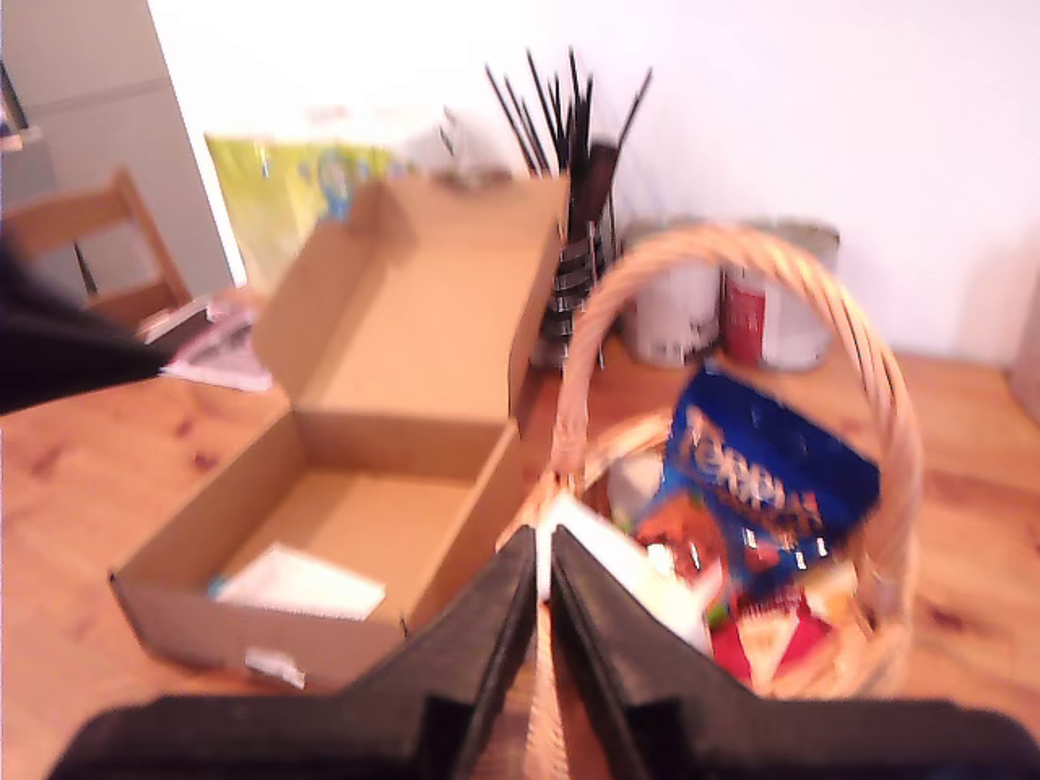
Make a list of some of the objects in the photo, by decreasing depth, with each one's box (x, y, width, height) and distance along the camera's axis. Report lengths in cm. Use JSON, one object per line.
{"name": "wooden chair", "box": [3, 169, 189, 159], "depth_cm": 89.1}
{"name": "yellow green bag", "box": [206, 136, 200, 158], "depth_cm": 88.3}
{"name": "paint can", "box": [622, 221, 100, 146], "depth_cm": 70.4}
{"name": "paintbrush", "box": [570, 141, 49, 87], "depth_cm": 69.2}
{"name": "paint can", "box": [722, 219, 118, 151], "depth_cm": 68.6}
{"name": "open cardboard box", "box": [112, 179, 455, 507], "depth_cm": 63.2}
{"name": "white card", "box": [216, 543, 169, 78], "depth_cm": 51.8}
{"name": "blue snack bag", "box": [635, 364, 244, 260], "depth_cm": 37.4}
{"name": "wicker basket", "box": [517, 224, 404, 553], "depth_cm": 28.6}

